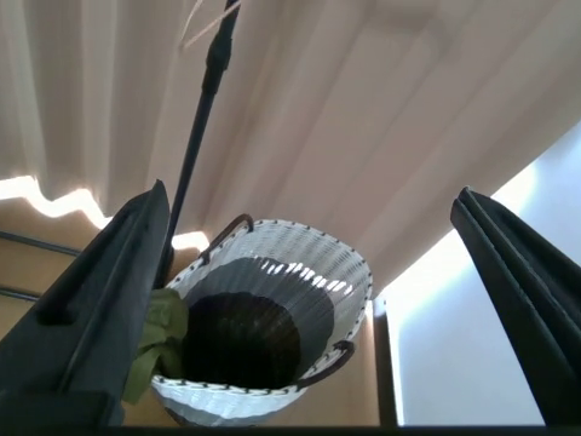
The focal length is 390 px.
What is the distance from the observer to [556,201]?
87.2 cm

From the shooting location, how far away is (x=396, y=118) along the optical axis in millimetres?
1018

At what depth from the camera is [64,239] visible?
1.112 metres

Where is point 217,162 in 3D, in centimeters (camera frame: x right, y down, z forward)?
(-20.7, -15.6, 112.2)

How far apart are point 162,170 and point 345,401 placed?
87.0cm

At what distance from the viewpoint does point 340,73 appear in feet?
3.002

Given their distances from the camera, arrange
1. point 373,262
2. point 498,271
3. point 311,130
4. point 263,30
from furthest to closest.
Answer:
point 373,262 > point 311,130 > point 263,30 > point 498,271

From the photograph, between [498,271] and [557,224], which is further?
[557,224]

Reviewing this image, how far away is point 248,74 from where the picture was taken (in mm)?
901

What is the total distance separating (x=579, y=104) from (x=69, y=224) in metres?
1.317

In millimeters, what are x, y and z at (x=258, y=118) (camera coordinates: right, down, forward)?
(-81, -254, 1006)

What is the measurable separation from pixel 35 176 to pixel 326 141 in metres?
0.861

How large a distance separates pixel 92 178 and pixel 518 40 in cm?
116.5

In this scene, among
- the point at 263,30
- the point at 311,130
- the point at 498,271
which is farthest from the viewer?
the point at 311,130

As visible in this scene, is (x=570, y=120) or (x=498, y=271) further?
(x=570, y=120)

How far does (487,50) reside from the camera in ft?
2.871

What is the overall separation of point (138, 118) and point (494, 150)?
2.921 ft

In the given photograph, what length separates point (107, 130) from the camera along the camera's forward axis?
3.380 ft

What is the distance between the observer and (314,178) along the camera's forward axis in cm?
118.5

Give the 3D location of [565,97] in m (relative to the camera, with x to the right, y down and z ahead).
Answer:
(0.591, -0.259, 0.849)

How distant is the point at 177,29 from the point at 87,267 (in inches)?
31.46

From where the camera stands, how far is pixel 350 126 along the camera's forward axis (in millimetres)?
1039
